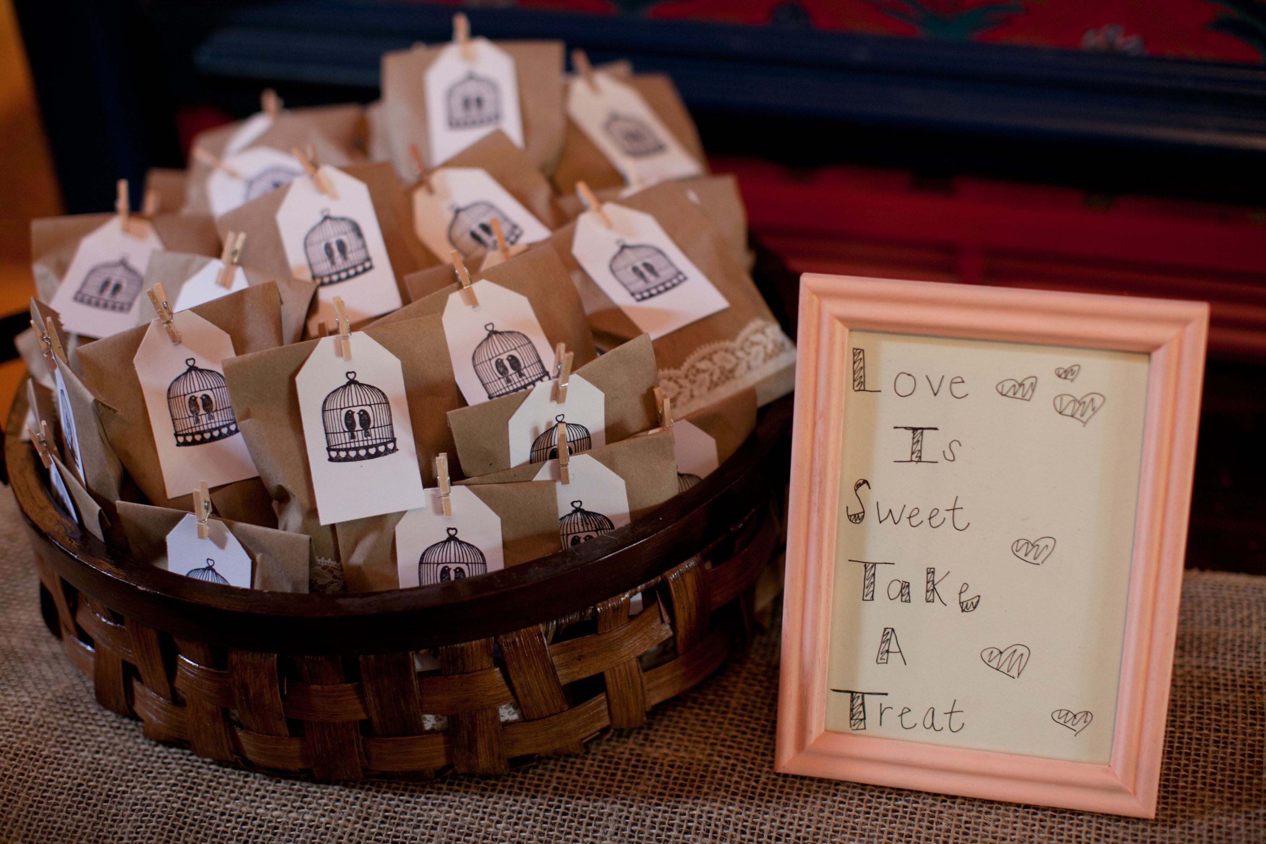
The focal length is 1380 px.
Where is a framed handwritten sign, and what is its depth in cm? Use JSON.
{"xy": [989, 541], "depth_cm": 56.9}
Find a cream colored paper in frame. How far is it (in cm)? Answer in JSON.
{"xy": [985, 544], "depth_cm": 57.0}
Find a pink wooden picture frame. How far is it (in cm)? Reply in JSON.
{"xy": [1147, 563], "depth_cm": 54.9}
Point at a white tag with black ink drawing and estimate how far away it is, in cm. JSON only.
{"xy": [191, 405], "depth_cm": 61.5}
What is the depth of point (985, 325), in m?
0.537
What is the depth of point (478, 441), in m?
0.590
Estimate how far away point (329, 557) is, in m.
0.601
